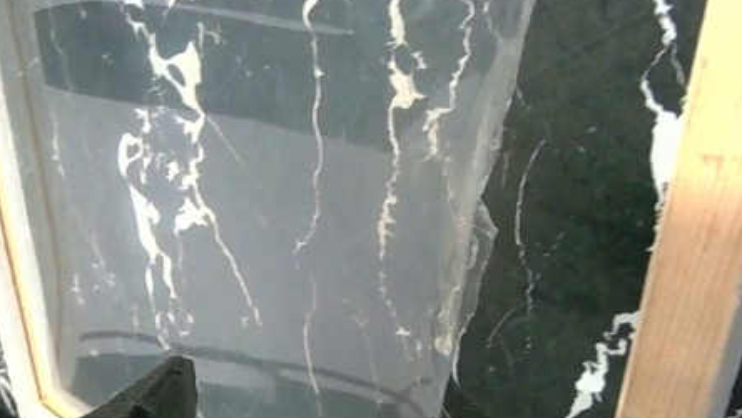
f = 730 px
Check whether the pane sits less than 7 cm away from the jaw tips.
No.

